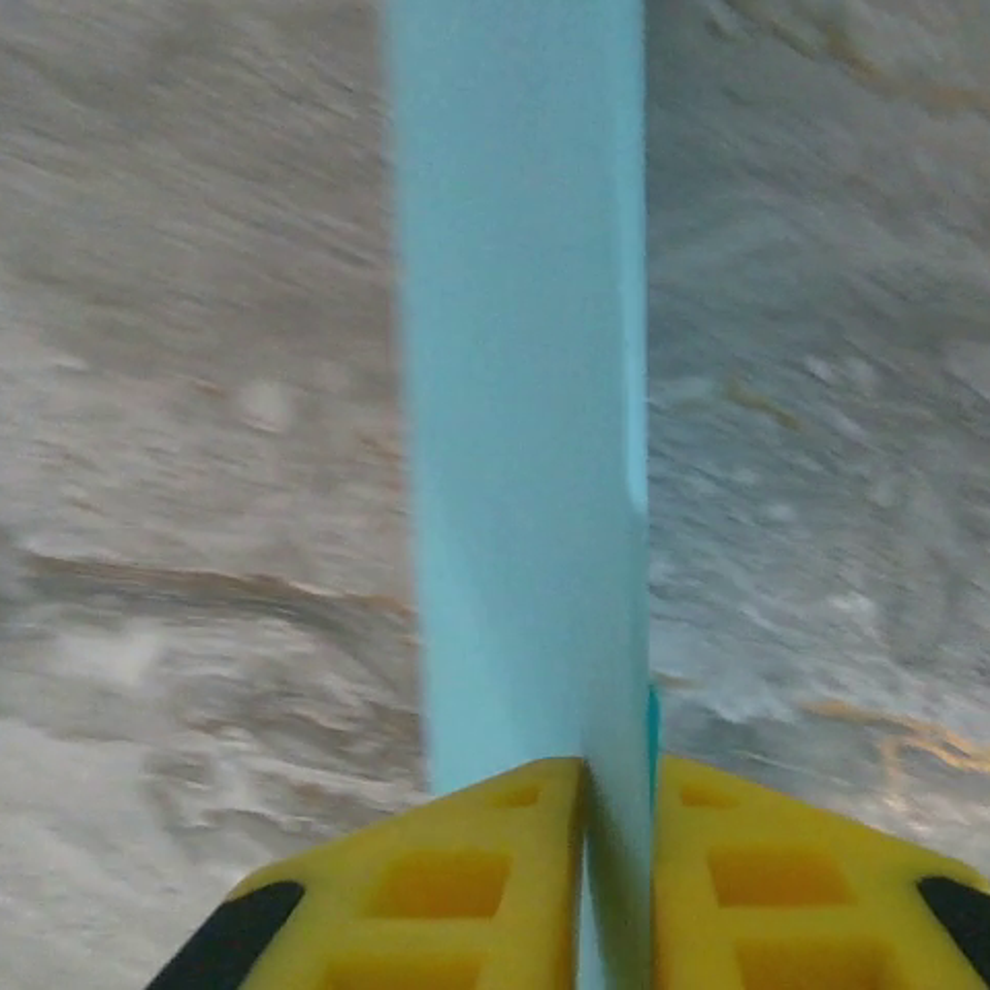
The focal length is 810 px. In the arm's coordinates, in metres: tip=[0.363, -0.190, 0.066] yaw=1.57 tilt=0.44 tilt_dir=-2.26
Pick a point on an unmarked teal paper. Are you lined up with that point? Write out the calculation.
Unmarked teal paper: pixel (516, 93)
Where the gripper would land: (700, 660)
Error right in the picture ≈ -0.028 m
Error up in the picture ≈ 0.091 m
Picture right, in the arm's axes = (cos(yaw), sin(yaw)) = (cos(1.57), sin(1.57)) = (0.001, 1.000)
Picture up, in the arm's axes = (-sin(yaw), cos(yaw)) = (-1.000, 0.001)
Move = error right × picture right + error up × picture up = -0.028 × (0.001, 1.000) + 0.091 × (-1.000, 0.001) = (-0.091, -0.028) m
Target = tip + move = (0.363, -0.190) + (-0.091, -0.028) = (0.272, -0.218) m
Distance to move = √((-0.091)² + (-0.028)²) = 0.095 m
Lined up (within 0.02 m)? 0.095 ≥ 0.02, so no
